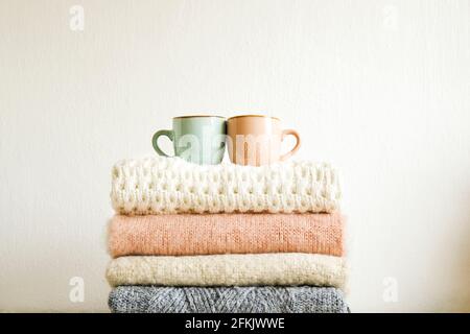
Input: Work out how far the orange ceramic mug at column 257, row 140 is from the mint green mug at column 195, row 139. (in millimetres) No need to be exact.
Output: 97 millimeters.
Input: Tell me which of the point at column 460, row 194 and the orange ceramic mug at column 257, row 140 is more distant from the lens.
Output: The point at column 460, row 194.
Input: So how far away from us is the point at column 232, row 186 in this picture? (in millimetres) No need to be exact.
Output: 1042 millimeters.
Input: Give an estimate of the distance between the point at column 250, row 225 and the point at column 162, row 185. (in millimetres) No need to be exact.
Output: 142 millimeters.
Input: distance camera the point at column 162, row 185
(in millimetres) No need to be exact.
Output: 1045 millimeters.
